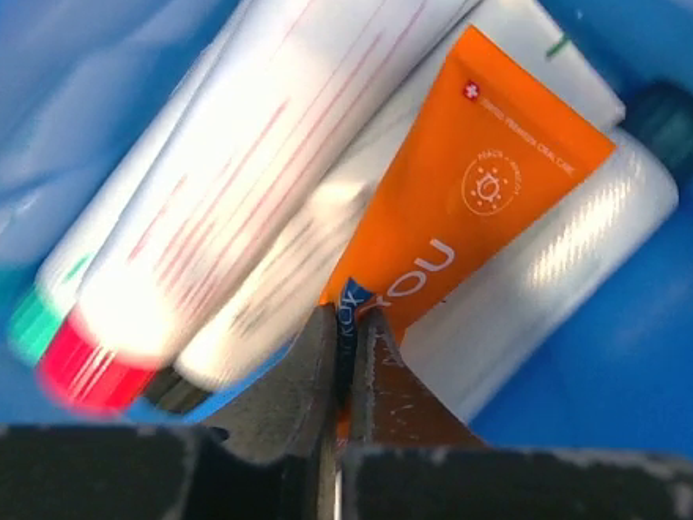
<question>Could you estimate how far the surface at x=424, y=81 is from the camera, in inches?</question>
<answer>Roughly 6.2 inches from the viewpoint.</answer>
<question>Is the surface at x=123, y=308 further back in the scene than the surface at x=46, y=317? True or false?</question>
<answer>false</answer>
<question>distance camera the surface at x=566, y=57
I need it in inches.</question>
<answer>About 6.2 inches from the camera.</answer>
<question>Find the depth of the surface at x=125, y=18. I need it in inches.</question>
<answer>Maybe 4.7 inches.</answer>
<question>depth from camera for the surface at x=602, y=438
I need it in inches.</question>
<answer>Roughly 5.5 inches.</answer>
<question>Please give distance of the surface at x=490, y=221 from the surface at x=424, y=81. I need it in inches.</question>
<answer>Best guess: 1.8 inches.</answer>
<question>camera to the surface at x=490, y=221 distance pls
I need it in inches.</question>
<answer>The camera is 5.4 inches from the surface at x=490, y=221.</answer>
